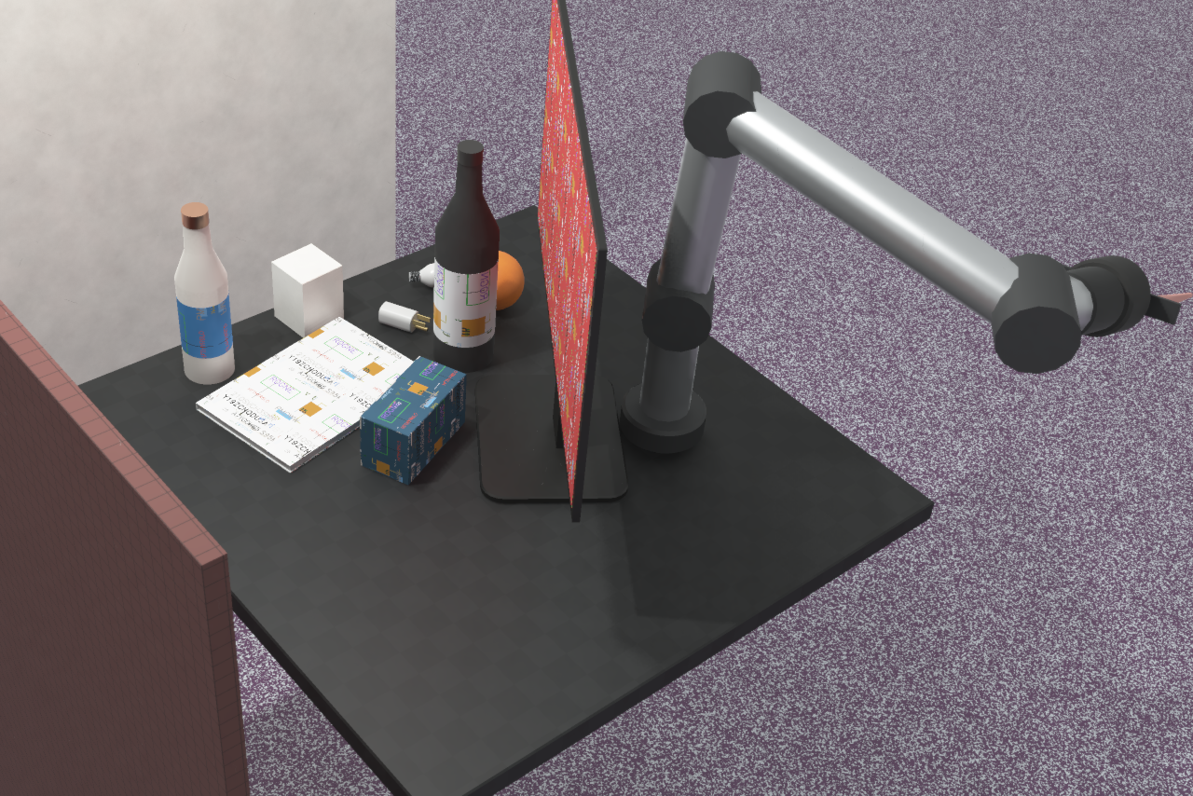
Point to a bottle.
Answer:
[203, 302]

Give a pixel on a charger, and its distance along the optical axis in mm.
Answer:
(402,317), 2045 mm

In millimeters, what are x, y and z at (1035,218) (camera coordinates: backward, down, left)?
(-3993, -441, -1080)

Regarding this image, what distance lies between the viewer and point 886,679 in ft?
9.251

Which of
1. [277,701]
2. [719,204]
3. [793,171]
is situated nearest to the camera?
[793,171]

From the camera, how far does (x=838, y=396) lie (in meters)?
3.403

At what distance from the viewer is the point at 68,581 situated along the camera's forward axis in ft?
4.535

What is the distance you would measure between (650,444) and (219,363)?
1.713 feet

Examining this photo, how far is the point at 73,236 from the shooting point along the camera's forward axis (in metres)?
2.252

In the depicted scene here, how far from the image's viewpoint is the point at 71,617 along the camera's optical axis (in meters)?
1.423

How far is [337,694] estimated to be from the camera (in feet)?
5.281

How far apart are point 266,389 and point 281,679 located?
36.40 inches

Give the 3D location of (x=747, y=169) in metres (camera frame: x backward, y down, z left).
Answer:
(-4.062, -0.572, -0.376)

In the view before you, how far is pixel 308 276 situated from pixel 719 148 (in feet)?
1.941

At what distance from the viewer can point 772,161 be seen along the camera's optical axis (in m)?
1.617

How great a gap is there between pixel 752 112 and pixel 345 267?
1162mm

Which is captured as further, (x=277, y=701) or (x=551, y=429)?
(x=277, y=701)

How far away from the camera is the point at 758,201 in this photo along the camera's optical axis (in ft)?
12.963

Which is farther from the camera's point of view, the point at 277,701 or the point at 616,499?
the point at 277,701
